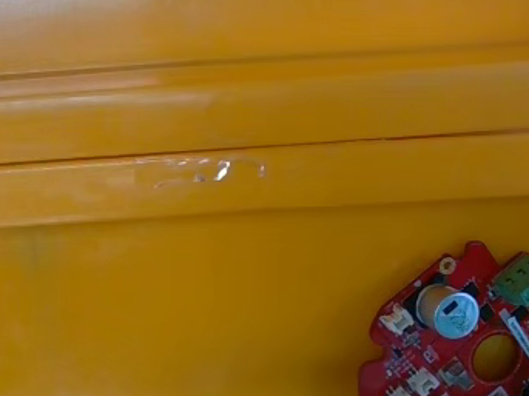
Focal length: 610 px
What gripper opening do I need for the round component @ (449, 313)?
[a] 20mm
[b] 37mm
a
